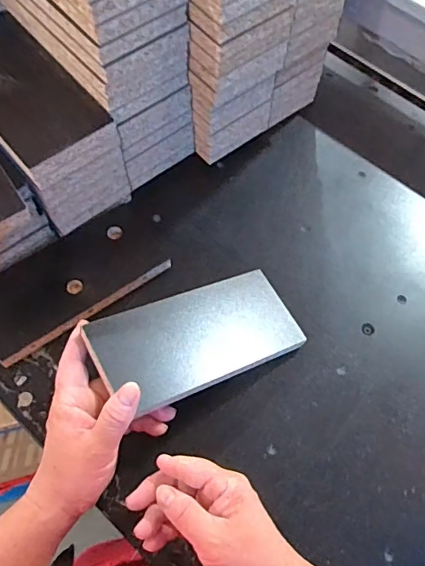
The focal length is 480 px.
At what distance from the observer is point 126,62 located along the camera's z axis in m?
0.429

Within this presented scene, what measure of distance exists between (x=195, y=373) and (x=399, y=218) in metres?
0.304

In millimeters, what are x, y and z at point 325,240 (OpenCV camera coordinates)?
(125, -46, 536)

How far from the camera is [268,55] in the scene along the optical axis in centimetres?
48.1

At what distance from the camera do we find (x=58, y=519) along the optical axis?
1.165ft

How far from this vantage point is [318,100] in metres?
0.644

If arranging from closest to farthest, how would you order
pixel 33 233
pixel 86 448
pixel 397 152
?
1. pixel 86 448
2. pixel 33 233
3. pixel 397 152

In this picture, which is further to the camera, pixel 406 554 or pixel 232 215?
pixel 232 215

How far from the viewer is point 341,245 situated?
534 millimetres

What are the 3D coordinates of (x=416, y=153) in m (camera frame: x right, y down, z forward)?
(0.258, -0.162, 0.617)

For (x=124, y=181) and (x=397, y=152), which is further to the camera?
(x=397, y=152)

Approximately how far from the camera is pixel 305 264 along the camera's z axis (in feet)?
1.709

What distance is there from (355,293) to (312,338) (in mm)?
73

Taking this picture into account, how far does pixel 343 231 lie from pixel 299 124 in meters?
0.161

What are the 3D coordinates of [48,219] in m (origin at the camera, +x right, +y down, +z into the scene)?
(-0.168, -0.064, 0.506)

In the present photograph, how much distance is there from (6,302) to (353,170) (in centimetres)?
41.8

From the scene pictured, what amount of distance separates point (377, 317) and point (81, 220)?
12.91 inches

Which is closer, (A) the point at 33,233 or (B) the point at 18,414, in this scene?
(B) the point at 18,414

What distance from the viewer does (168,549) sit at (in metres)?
0.393

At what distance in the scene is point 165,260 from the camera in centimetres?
51.5

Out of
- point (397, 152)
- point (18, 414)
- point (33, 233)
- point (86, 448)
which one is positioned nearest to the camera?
point (86, 448)

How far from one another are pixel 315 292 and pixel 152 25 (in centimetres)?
28.5

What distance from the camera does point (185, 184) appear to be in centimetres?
57.2
